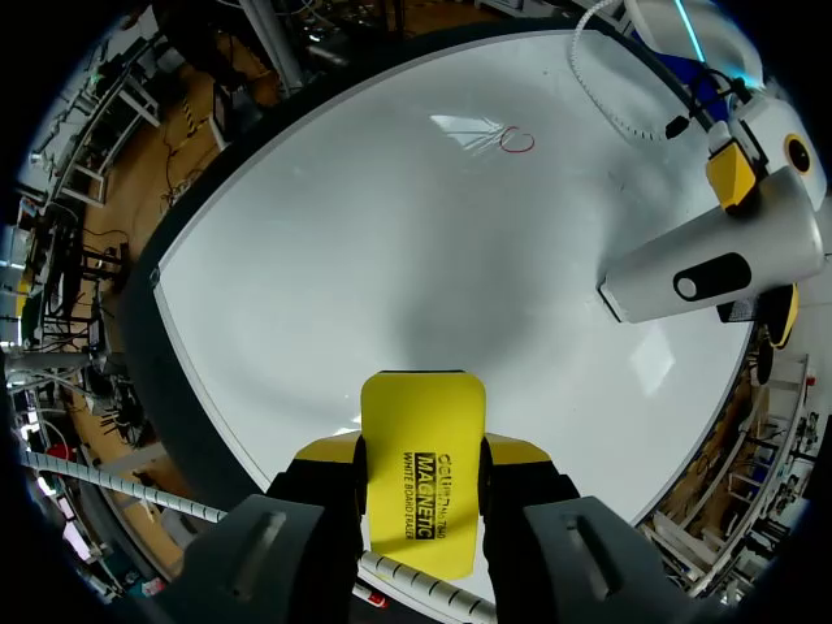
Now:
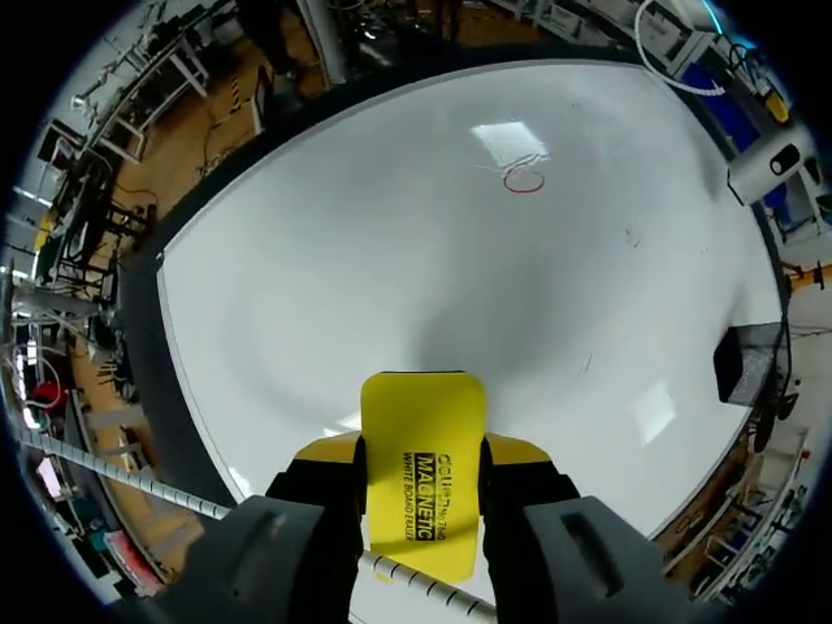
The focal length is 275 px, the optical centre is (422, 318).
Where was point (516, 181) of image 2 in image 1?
[509, 143]
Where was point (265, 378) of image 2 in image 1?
[299, 367]
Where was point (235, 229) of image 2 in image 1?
[239, 224]
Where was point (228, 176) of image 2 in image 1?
[219, 176]
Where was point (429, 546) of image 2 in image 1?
moved
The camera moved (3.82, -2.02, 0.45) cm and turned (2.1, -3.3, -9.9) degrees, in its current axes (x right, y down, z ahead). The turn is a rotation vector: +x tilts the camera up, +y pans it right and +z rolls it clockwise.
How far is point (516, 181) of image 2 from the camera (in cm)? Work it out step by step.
Same point in image 1: (509, 143)
Lens distortion: too large to triangulate
Depth ≈ 19.6 cm
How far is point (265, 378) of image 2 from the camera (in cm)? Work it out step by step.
Same point in image 1: (299, 367)
Lens distortion: too large to triangulate
Depth ≈ 19.1 cm
